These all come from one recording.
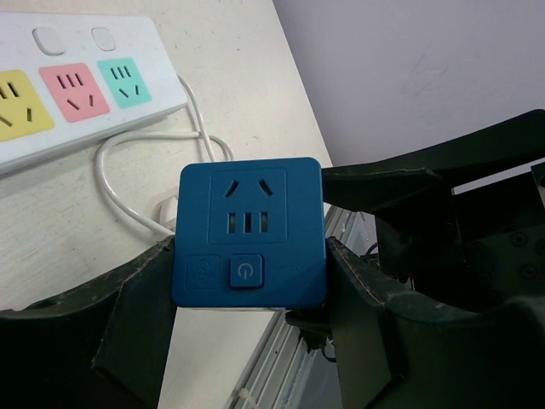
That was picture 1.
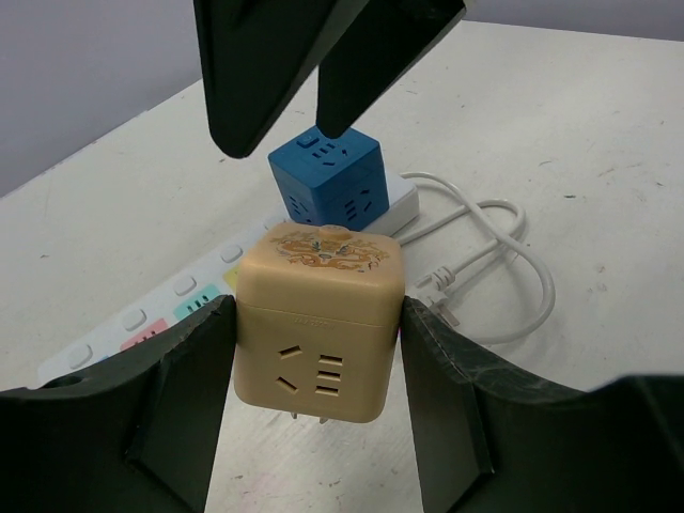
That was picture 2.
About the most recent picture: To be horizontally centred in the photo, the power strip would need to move right.
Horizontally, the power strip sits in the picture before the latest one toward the left.
